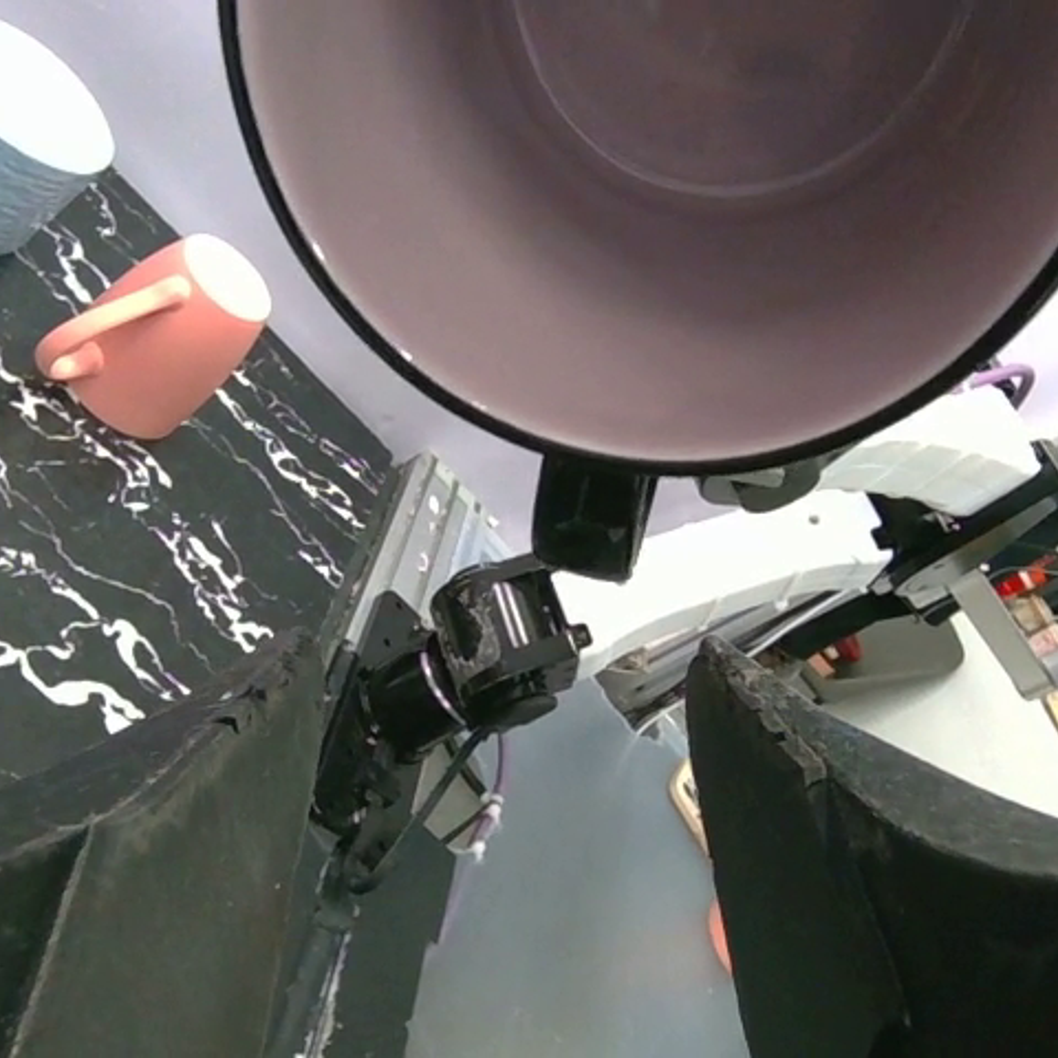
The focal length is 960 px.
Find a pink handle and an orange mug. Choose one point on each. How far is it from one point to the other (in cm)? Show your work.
Pink handle: pixel (62, 362), depth ≈ 50.2 cm
Orange mug: pixel (153, 347), depth ≈ 51.5 cm
Gap in the image plane ≈ 4.4 cm
Depth gap = 51.5 - 50.2 = 1.3 cm
Total distance = √(gap in the image plane² + depth gap²) = √(4.4² + 1.3²) = 4.6 cm
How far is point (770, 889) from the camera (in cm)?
9.9
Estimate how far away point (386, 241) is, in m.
0.125
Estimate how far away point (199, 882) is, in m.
0.091
